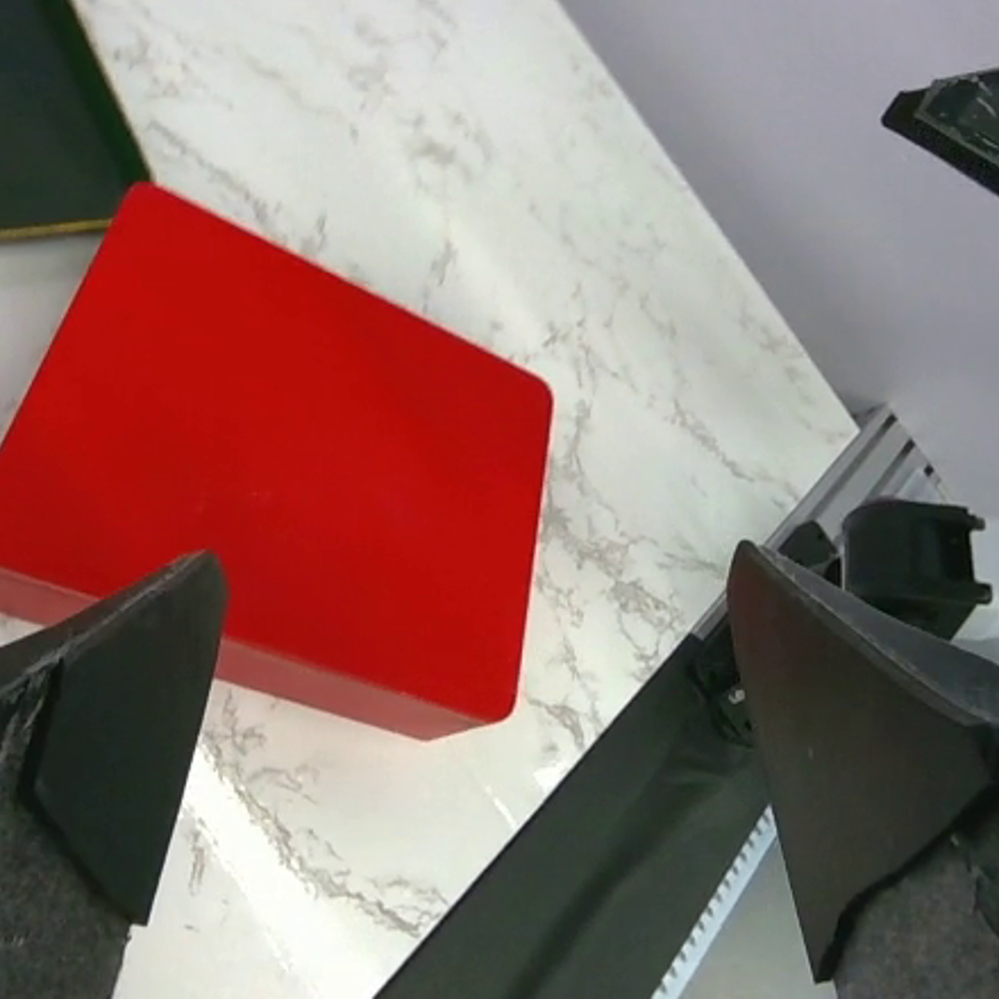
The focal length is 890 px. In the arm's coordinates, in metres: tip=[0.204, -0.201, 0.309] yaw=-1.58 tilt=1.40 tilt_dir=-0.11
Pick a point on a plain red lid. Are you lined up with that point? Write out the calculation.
Plain red lid: at (232, 403)
Going straight down, the gripper lands at: (126, 789)
Offset right in the picture ≈ 0.006 m
Offset up in the picture ≈ 0.156 m
Picture right, in the arm's axes = (cos(yaw), sin(yaw)) = (cos(-1.58), sin(-1.58)) = (-0.009, -1.000)
Picture up, in the arm's axes = (-sin(yaw), cos(yaw)) = (1.000, -0.009)
Move = offset right × picture right + offset up × picture up = 0.006 × (-0.009, -1.000) + 0.156 × (1.000, -0.009) = (0.156, -0.007) m
Target = tip + move = (0.204, -0.201) + (0.156, -0.007) = (0.360, -0.208) m
Length of the move = √(0.156² + (-0.007)²) = 0.156 m
Lined up (within 0.02 m)? 0.156 ≥ 0.02, so no
